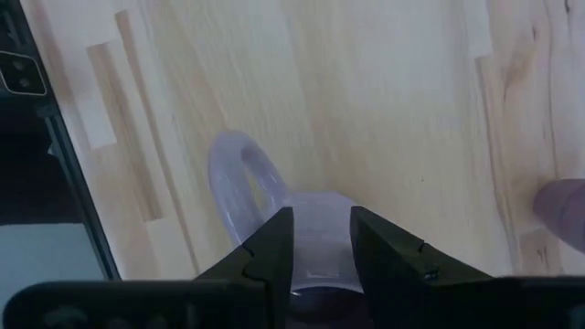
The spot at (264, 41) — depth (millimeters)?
approx. 185 millimeters
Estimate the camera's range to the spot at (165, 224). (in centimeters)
approx. 36.3 centimeters
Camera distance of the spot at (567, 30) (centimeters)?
approx. 31.8 centimeters
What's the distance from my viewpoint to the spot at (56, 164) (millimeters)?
approx. 354 millimeters
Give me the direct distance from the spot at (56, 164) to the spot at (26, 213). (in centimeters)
approx. 7.8 centimeters
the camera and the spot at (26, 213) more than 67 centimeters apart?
no
